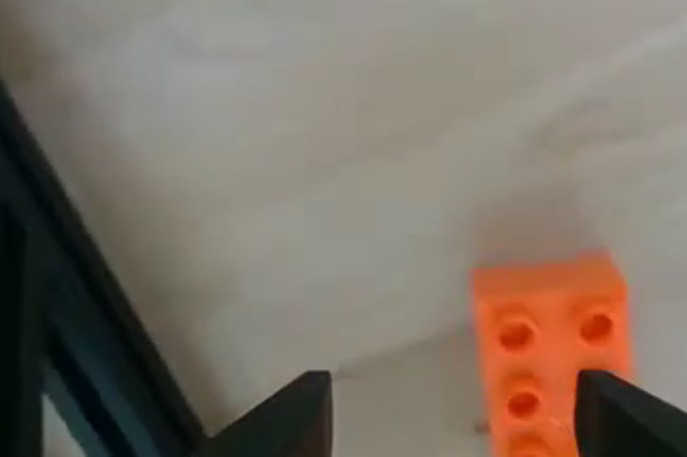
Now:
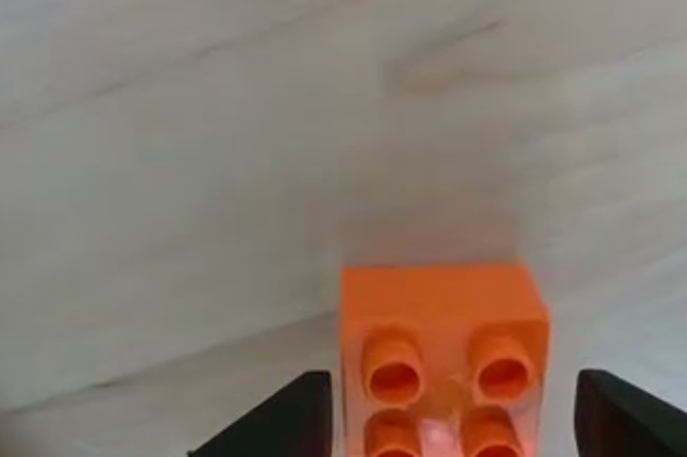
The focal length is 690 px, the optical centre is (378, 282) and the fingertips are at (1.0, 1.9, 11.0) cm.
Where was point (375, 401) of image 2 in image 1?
[504, 356]
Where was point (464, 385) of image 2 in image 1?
[570, 338]
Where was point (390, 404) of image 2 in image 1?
[515, 358]
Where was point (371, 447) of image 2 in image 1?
[506, 391]
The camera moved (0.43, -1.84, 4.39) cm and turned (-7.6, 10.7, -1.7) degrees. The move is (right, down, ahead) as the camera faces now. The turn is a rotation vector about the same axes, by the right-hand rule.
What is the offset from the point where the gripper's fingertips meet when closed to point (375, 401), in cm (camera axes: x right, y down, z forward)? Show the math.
Same point in image 1: (504, 356)
Lens distortion: small
Corrected for the turn = (504, 356) rotated by (7.6, -10.7, 1.7) degrees = (372, 265)
Shift in y = 265 − 401 = -136 px
Pixels from centre = 265 − 282 = -17 px
Depth = (focal length × move down − pixels from centre × move ahead) ÷ shift = (690 × (-1.84) − (-17) × 4.39) ÷ (-136) = (-1269.6 − (-74.63)) ÷ (-136) = -1194.97 ÷ (-136) = 8.8 cm
Right of the camera = (x − centre x) × depth ÷ focal length = (375 − 378) × 8.8 ÷ 690 = 0.0 cm
Down from the camera = (y − centre y) × depth ÷ focal length = (401 − 282) × 8.8 ÷ 690 = 1.5 cm
From the fingertips = (right, down, depth) − fingertips = (0.0, 1.5, 8.8) − (1.0, 1.9, 11.0) = (-1.0, -0.4, -2.2) cm
If I closed now, would that point be between the fingertips? maybe
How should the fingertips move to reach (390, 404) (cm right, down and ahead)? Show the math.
Same point in image 1: (515, 358)
Lens distortion: small
Corrected for the turn = (515, 358) rotated by (7.6, -10.7, 1.7) degrees = (383, 267)
Shift in y = 267 − 404 = -137 px
Pixels from centre = 267 − 282 = -15 px
Depth = (focal length × move down − pixels from centre × move ahead) ÷ shift = (690 × (-1.84) − (-15) × 4.39) ÷ (-137) = (-1269.6 − (-65.85)) ÷ (-137) = -1203.75 ÷ (-137) = 8.8 cm
Right of the camera = (x − centre x) × depth ÷ focal length = (390 − 378) × 8.8 ÷ 690 = 0.2 cm
Down from the camera = (y − centre y) × depth ÷ focal length = (404 − 282) × 8.8 ÷ 690 = 1.6 cm
From the fingertips = (right, down, depth) − fingertips = (0.2, 1.6, 8.8) − (1.0, 1.9, 11.0) = (-0.8, -0.3, -2.2) cm
If I closed now, would that point be between the fingertips? maybe
